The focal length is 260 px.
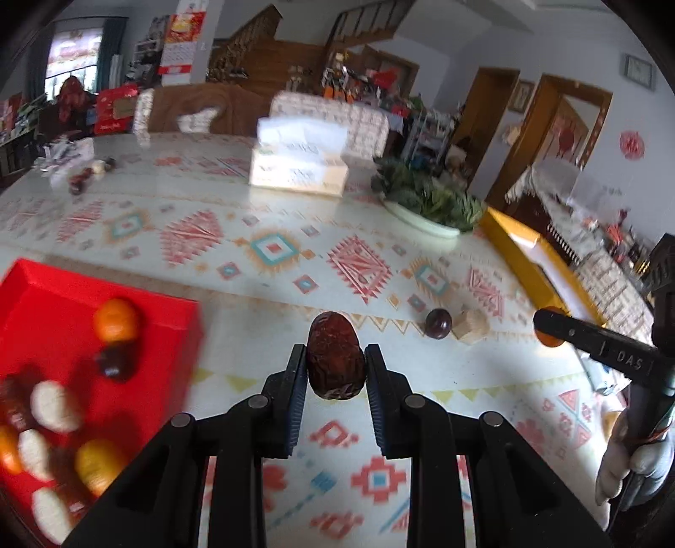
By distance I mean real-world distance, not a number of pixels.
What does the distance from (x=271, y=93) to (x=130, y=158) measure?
3255mm

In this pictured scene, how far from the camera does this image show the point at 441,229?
1.224ft

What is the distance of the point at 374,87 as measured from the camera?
92.38 inches

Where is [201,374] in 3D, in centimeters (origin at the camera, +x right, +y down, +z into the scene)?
(-8.9, 5.9, 14.7)

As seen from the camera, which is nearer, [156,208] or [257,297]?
[257,297]

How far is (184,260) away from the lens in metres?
0.212

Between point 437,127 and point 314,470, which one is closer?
point 314,470

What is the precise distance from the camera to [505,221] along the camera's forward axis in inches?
19.62

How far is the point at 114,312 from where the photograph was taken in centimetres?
12.2

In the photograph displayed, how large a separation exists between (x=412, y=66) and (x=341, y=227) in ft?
16.410

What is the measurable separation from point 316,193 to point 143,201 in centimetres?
25.3

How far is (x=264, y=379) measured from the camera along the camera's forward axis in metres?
0.160

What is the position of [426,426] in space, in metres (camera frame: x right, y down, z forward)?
(0.026, 0.041, 0.063)

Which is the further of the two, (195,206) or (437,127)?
(437,127)

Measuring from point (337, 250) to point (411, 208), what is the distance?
164 millimetres

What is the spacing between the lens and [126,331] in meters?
0.126

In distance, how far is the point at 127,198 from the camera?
0.835 ft
